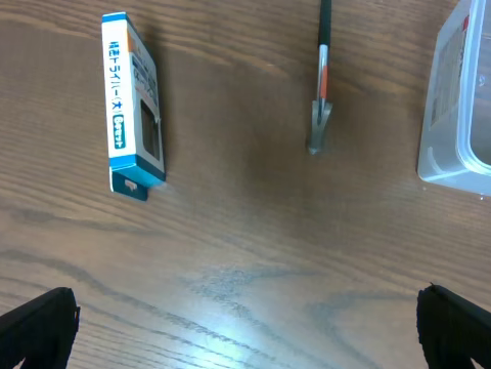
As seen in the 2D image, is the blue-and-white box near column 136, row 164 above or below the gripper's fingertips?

In the 2D image, the blue-and-white box near column 136, row 164 is above the gripper's fingertips.

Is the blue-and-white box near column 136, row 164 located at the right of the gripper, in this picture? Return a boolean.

False

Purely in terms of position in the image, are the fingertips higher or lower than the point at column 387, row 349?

In the image, the fingertips appear higher than the point at column 387, row 349.

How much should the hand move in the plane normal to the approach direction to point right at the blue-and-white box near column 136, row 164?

The gripper should go 8.8 cm to the left and 2.4 cm down.

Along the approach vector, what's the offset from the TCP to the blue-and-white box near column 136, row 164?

The blue-and-white box near column 136, row 164 is 16.0 cm ahead.

